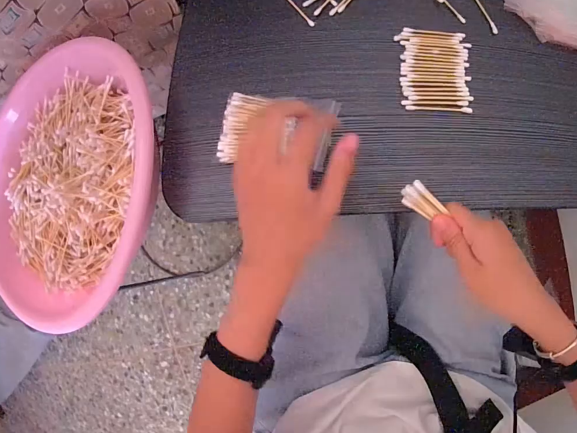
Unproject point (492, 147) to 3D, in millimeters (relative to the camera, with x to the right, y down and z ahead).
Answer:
(199, -72, 309)

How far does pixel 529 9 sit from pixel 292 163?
0.342 m

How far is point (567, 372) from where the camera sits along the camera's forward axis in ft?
0.743

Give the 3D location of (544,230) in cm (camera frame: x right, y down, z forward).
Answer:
(57.3, 2.6, 65.5)

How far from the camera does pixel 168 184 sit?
373mm

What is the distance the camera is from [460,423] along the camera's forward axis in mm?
303

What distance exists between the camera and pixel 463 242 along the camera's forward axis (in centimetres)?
25.9

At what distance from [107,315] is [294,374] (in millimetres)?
732

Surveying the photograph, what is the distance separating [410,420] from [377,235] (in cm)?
20.9

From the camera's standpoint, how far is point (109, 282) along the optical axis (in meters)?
0.318

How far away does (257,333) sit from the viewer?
0.278 m

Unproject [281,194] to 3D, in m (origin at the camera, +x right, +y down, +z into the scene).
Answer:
(-0.005, -0.015, 0.253)

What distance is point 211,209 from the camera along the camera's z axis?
0.355m

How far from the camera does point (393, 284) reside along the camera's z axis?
0.419 metres

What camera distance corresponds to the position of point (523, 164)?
30.1 cm
